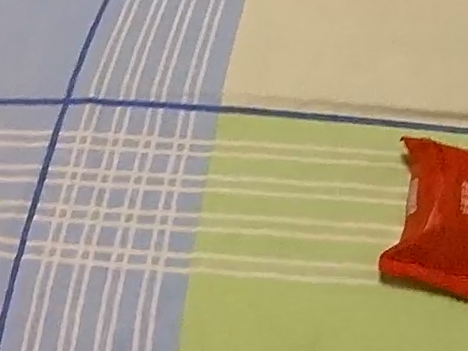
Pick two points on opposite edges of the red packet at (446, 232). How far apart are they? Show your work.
Real span ≈ 5.4 cm
Edge pixels: (436, 286), (462, 148)
Span in the image = √((462 - 436)² + (286 - 148)²) = 140 px
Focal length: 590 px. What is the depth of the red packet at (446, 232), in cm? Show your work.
Depth = focal length · real span / span in the image = 590 · 5.4 / 140 = 22.8 cm
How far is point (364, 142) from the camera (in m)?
0.245
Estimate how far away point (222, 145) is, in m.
0.242
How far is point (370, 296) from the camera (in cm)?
21.9
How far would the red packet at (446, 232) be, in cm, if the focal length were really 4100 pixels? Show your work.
Depth = focal length · real span / span in the image = 4100 · 5.4 / 140 = 158.1 cm
